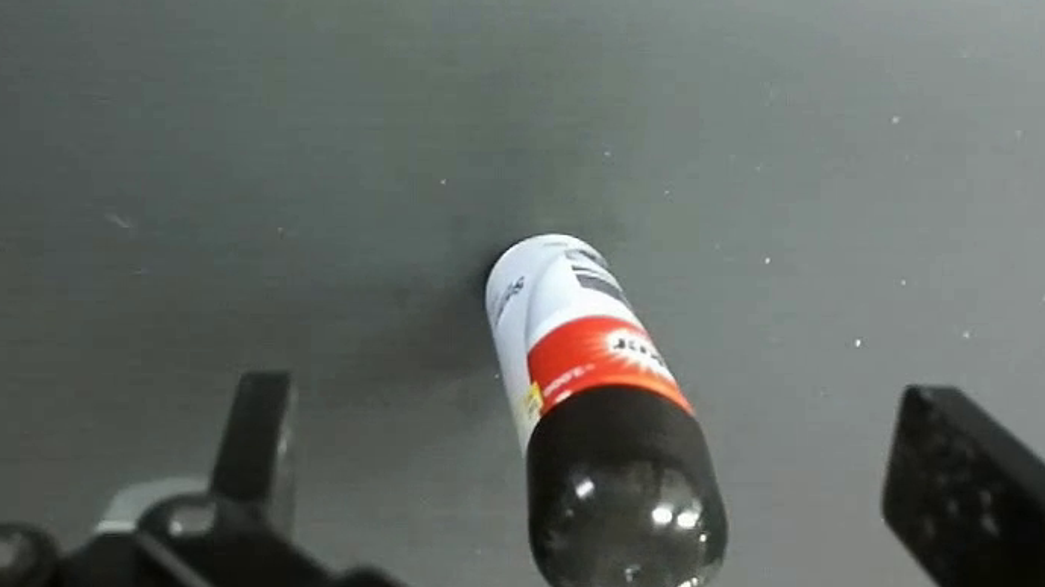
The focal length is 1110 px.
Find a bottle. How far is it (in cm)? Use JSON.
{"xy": [622, 495], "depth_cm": 28.5}
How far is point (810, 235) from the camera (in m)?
0.451
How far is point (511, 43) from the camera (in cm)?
42.1
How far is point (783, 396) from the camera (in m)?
0.477
